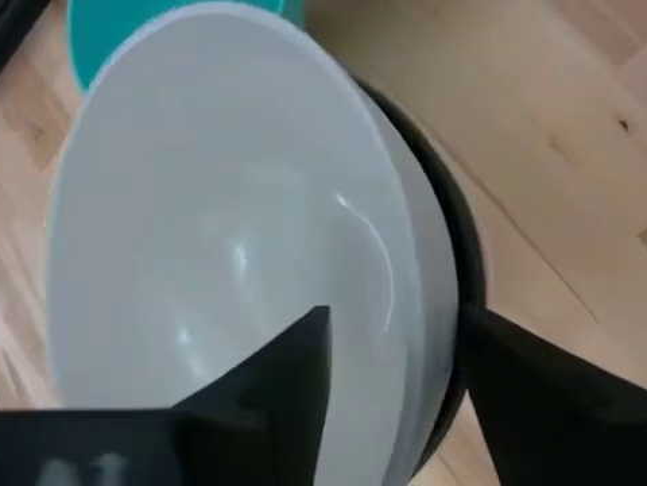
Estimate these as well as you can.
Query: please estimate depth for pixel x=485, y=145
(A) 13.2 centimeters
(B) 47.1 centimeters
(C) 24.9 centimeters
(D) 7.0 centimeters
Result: C
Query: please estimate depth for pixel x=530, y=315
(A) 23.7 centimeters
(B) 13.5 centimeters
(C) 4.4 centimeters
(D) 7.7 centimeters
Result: A
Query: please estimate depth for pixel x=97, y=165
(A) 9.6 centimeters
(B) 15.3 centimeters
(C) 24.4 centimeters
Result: B
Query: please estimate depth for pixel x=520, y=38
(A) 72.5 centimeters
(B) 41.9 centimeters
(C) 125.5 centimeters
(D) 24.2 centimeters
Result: D
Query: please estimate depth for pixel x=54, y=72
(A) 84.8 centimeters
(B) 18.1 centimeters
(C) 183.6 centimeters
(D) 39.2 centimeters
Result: D
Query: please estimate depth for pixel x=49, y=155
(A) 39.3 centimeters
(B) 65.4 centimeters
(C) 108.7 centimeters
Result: A
